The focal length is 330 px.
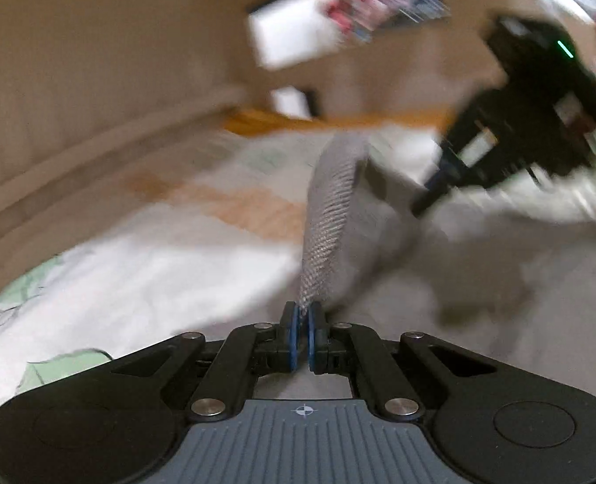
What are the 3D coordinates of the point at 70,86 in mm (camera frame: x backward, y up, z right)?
(-772, 490, -732)

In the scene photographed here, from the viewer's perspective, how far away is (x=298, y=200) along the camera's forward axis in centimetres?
51.2

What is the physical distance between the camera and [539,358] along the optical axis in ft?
0.50

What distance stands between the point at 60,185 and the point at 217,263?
0.79 meters

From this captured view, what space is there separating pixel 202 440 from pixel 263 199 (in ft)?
1.64

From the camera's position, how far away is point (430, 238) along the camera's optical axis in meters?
0.30

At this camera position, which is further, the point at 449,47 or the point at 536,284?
the point at 449,47

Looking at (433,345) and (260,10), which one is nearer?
(433,345)

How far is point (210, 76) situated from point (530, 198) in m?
1.16

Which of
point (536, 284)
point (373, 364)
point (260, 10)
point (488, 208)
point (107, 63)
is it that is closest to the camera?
point (373, 364)

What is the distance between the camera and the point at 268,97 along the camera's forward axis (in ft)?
3.78

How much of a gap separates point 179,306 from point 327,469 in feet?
1.07

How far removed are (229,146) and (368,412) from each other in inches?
39.75

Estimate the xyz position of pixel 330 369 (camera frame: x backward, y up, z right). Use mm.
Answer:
(-97, -40, 10)

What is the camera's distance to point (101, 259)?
483mm

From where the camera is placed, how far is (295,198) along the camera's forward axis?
1.698 feet

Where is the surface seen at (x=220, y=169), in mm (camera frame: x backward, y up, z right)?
(-816, 187, -200)

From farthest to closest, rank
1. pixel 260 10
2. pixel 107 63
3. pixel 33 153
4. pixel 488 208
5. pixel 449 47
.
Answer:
1. pixel 260 10
2. pixel 107 63
3. pixel 33 153
4. pixel 449 47
5. pixel 488 208

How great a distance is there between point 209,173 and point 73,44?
691 millimetres

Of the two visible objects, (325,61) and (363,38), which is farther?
(325,61)

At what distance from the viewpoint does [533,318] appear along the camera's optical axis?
0.594 feet

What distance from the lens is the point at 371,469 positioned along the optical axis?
4.4 centimetres

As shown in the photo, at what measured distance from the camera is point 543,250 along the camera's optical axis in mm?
232
